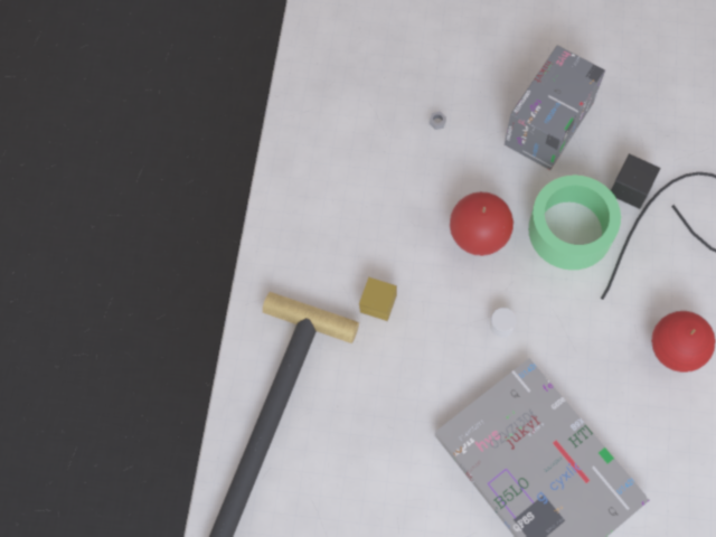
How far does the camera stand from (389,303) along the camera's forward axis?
1070 mm

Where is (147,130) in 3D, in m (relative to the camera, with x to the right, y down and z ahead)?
(-0.471, -0.309, 2.130)

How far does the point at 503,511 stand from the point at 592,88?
500 mm

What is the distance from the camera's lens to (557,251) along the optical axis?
3.511 feet

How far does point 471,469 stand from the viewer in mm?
1011

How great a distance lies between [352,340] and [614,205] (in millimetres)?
343

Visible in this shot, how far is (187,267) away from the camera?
2.01 meters

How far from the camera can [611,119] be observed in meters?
1.18

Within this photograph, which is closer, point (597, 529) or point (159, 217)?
point (597, 529)

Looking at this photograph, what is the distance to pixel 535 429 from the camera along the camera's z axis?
1.02 metres

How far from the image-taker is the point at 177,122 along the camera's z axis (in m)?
2.13

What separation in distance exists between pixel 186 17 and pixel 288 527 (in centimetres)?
152.4

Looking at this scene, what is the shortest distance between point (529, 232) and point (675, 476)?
1.060 feet

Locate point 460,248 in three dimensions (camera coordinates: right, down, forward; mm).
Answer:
(123, -24, 1126)

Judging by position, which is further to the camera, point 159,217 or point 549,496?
point 159,217

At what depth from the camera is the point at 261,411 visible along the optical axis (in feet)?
3.44

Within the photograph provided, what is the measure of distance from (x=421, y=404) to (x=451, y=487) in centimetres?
9.8

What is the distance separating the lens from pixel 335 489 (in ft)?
3.40

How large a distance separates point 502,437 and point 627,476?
0.14 meters

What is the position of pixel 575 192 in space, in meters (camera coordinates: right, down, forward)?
(0.260, -0.090, 1.115)
